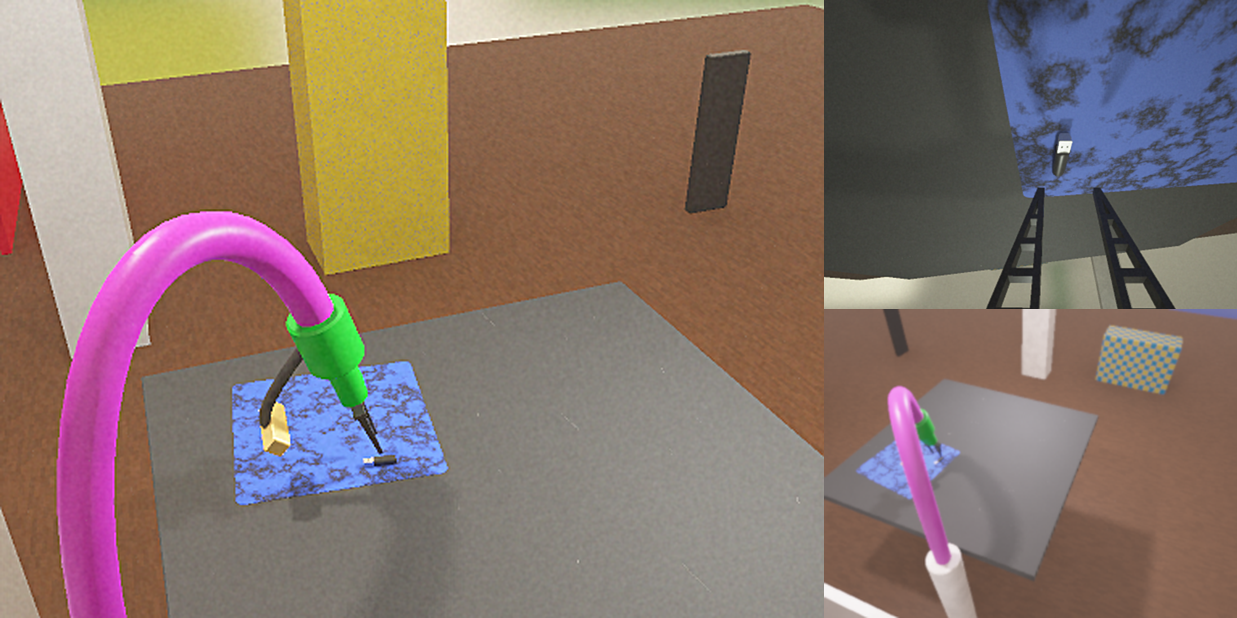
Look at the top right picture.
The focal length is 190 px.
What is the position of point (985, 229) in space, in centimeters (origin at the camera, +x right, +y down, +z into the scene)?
(-6.1, 10.6, 28.3)

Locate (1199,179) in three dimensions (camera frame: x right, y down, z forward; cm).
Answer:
(18.1, 2.7, 18.7)

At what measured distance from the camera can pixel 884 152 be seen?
0.139 metres

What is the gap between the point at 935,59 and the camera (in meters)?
0.088

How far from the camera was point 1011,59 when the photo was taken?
87 millimetres

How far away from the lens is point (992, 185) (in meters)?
0.181

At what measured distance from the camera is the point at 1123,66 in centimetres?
8.8

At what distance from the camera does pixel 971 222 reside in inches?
10.05

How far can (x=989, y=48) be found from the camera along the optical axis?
8.4cm

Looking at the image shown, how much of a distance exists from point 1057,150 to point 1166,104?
0.073 meters

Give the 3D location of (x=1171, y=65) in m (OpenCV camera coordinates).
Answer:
(0.070, -0.045, 0.087)

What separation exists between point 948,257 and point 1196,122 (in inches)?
18.03

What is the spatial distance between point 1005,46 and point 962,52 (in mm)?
19

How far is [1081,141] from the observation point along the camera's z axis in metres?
0.133

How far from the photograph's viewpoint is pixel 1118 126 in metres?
0.122
